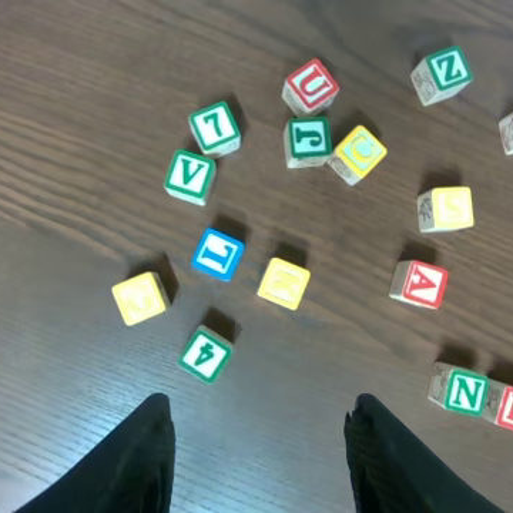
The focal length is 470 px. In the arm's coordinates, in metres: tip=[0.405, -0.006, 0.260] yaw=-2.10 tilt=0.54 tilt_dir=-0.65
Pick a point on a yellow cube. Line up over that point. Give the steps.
Yellow cube: at (287, 278)
Where the gripper would land: (229, 327)
Offset right in the picture ≈ 0.040 m
Offset up in the picture ≈ 0.038 m
Picture right, in the arm's axes = (cos(yaw), sin(yaw)) = (cos(-2.10), sin(-2.10)) = (-0.505, -0.863)
Picture up, in the arm's axes = (-sin(yaw), cos(yaw)) = (0.863, -0.505)
Move = offset right * picture right + offset up * picture up = 0.040 * (-0.505, -0.863) + 0.038 * (0.863, -0.505) = (0.013, -0.054) m
New position = tip + move = (0.405, -0.006) + (0.013, -0.054) = (0.418, -0.060) m
Length of the move = sqrt(0.013^2 + (-0.054)^2) = 0.056 m
Lined up before the move (within 0.02 m)? 0.056 >= 0.02, so no
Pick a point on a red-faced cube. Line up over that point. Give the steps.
Red-faced cube: at (312, 87)
Where the gripper would land: (229, 327)
Offset right in the picture ≈ 0.059 m
Offset up in the picture ≈ 0.180 m
Picture right, in the arm's axes = (cos(yaw), sin(yaw)) = (cos(-2.10), sin(-2.10)) = (-0.505, -0.863)
Picture up, in the arm's axes = (-sin(yaw), cos(yaw)) = (0.863, -0.505)
Move = offset right * picture right + offset up * picture up = 0.059 * (-0.505, -0.863) + 0.180 * (0.863, -0.505) = (0.126, -0.142) m
New position = tip + move = (0.405, -0.006) + (0.126, -0.142) = (0.531, -0.148) m
Length of the move = sqrt(0.126^2 + (-0.142)^2) = 0.190 m
Lined up before the move (within 0.02 m)? 0.190 >= 0.02, so no
